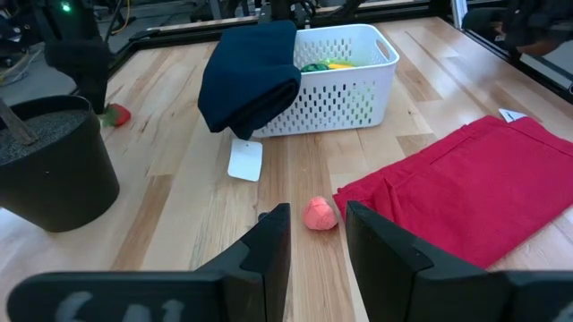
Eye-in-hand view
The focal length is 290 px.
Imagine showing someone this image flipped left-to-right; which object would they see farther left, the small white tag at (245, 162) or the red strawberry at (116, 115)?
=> the small white tag
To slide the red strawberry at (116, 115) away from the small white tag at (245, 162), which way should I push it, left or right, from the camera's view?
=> left
